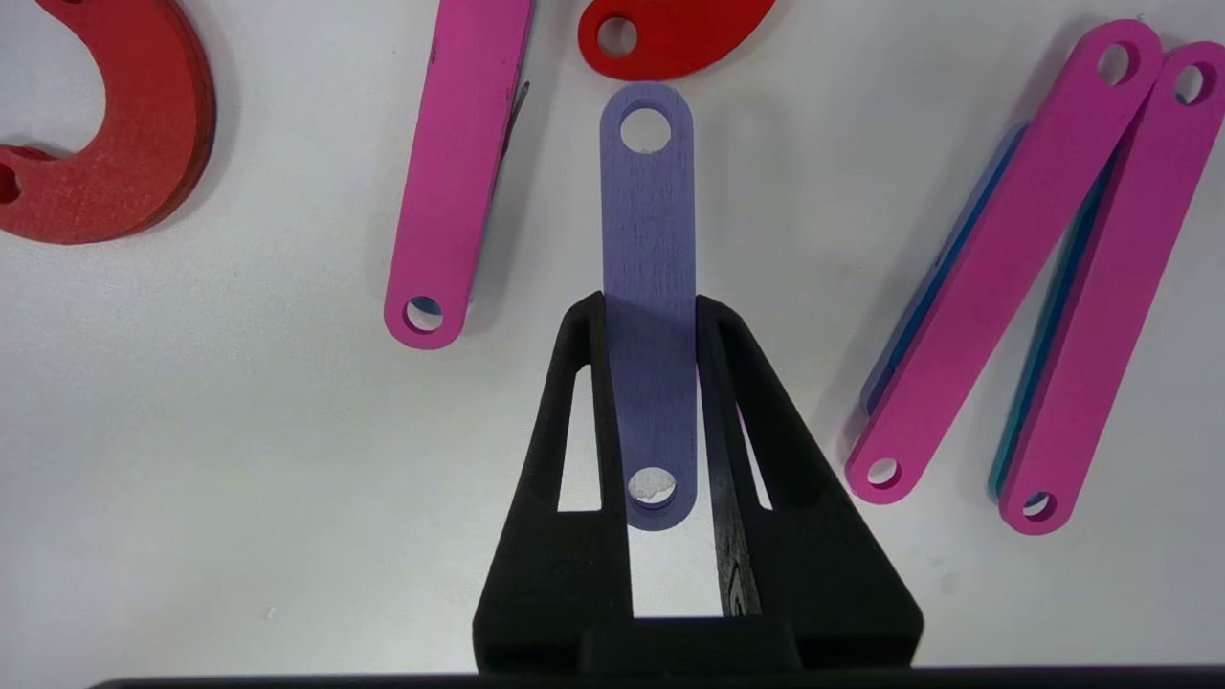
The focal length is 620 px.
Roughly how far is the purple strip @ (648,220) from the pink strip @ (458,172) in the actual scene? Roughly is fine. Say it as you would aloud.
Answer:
five centimetres
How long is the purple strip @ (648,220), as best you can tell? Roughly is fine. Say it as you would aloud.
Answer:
nine centimetres
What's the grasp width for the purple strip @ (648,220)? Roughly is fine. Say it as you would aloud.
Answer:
two centimetres
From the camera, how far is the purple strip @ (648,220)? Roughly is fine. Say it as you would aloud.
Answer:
twelve centimetres
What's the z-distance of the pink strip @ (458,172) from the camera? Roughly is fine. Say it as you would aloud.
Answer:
fifteen centimetres
